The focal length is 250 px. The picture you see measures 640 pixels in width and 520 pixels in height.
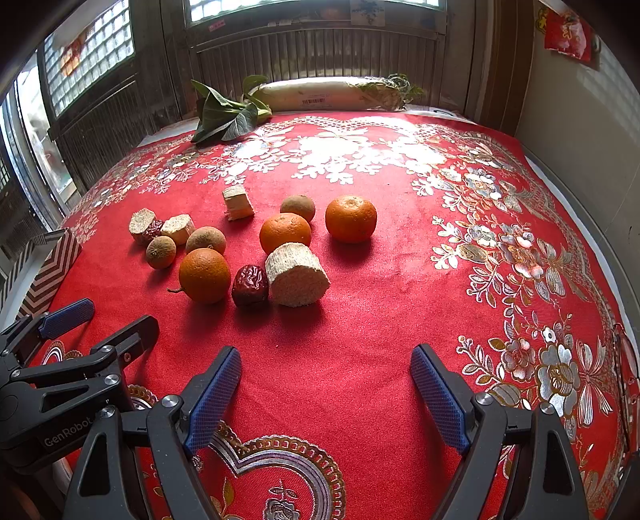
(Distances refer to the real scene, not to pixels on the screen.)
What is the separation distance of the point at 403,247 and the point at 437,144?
0.226 metres

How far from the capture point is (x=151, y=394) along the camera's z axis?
106 millimetres

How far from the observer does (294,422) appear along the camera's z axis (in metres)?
0.101

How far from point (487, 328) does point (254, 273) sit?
0.140 meters

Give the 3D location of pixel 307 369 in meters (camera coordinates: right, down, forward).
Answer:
(-0.007, 0.042, 0.117)

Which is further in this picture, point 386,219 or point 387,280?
point 386,219

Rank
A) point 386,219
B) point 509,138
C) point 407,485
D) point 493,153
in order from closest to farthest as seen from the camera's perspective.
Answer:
point 407,485 → point 386,219 → point 493,153 → point 509,138

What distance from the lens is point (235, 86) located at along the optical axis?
18.45 inches

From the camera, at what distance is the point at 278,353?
123 millimetres

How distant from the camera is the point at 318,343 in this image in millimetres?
125

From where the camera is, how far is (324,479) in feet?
0.274

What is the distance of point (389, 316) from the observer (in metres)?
0.132

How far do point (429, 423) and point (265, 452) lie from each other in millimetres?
77

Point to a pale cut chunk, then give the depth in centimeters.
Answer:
[297, 276], 12.2 centimeters

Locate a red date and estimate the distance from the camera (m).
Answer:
(250, 286), 0.130 m

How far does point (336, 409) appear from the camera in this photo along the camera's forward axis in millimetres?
104

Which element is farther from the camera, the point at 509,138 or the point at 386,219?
the point at 509,138

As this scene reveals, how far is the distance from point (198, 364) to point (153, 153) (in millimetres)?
459

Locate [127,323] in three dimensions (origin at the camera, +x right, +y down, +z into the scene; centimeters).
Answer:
(-13.9, 2.7, 13.5)
